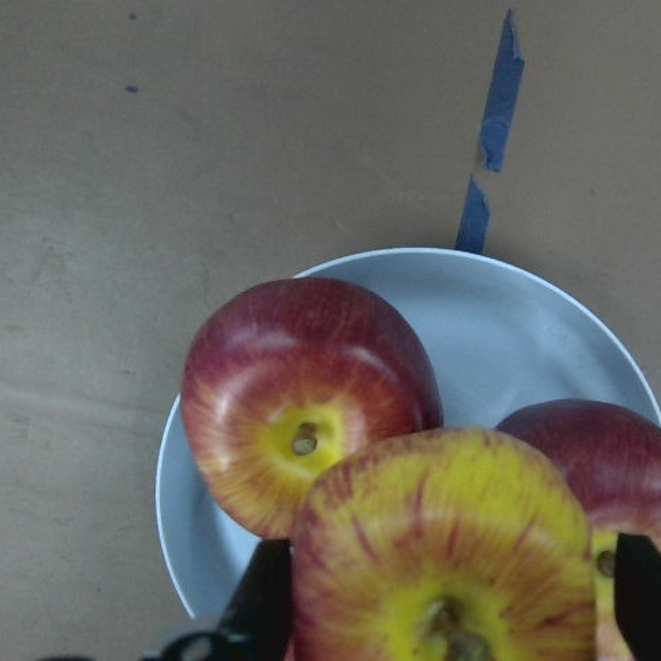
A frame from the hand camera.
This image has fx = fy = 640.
In the hand cam, gripper up or down to aim squarely at the apple at (x=442, y=532)? Answer: Direction: up.
What two moves in the plane perpendicular to the gripper's axis would put the TCP in line with the plate at (x=511, y=324) (centimetres)? Answer: Needs 2.6 centimetres to the right and 5.2 centimetres up to point at the plate at (x=511, y=324).
Give me the side offset to the apple at (x=442, y=532), measured from the fingertips. Answer in centimetres. Answer: 0.4 centimetres to the left, roughly.
